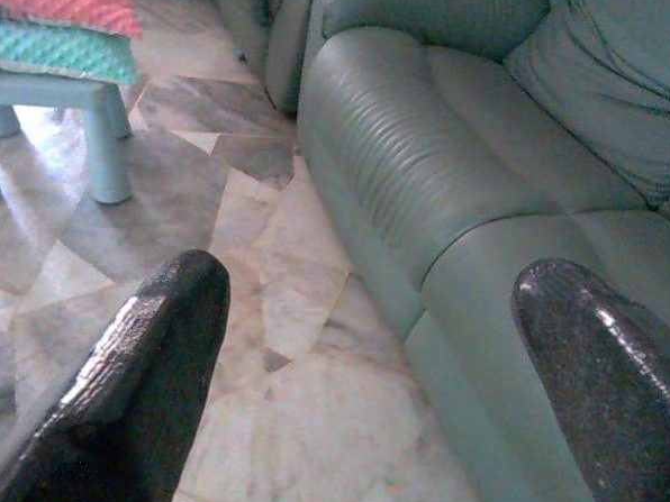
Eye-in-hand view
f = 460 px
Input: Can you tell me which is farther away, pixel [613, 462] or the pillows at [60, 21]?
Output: The pillows at [60, 21]
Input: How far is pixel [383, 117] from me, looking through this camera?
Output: Approximately 798 mm
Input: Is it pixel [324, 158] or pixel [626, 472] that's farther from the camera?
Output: Pixel [324, 158]
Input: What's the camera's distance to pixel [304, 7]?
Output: Approximately 1126 mm
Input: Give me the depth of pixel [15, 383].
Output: Approximately 776 mm
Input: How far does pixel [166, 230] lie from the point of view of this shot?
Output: Approximately 1066 mm
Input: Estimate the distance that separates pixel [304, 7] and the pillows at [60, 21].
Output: Approximately 555 mm
